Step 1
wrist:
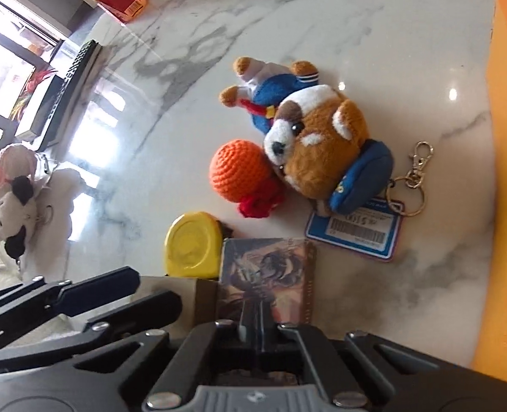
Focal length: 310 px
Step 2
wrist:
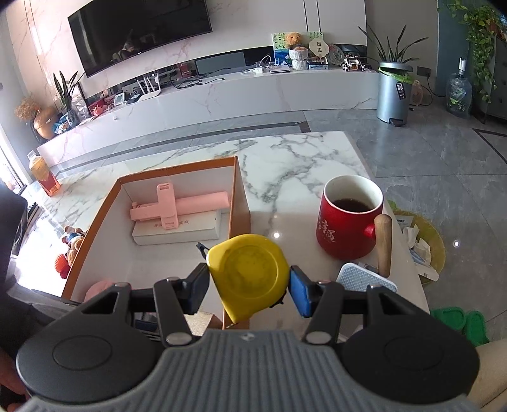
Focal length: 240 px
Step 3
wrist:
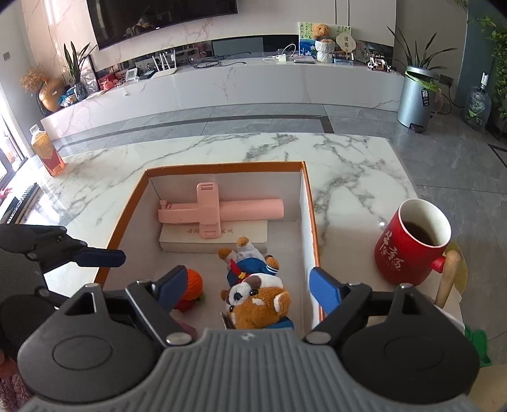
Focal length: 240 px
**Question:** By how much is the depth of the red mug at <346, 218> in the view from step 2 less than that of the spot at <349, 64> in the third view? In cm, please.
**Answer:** 107.2 cm

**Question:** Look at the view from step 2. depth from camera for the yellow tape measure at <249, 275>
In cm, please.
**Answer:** 11.7 cm

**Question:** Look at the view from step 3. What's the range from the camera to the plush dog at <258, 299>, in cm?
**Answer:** 21.2 cm

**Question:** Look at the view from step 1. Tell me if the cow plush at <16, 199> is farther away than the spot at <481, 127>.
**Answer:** yes

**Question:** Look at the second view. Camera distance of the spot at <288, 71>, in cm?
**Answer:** 147.0 cm

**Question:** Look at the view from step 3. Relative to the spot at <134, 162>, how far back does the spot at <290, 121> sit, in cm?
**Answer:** 86.2 cm

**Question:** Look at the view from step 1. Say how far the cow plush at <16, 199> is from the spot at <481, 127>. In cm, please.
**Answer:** 53.0 cm

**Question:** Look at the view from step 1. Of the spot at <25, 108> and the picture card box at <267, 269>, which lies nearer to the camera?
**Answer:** the picture card box at <267, 269>

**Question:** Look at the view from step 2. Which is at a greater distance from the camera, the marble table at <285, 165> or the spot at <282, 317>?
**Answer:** the marble table at <285, 165>

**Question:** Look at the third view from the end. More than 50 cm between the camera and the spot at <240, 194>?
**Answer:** no

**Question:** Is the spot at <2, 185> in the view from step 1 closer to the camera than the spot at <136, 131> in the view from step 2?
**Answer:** yes

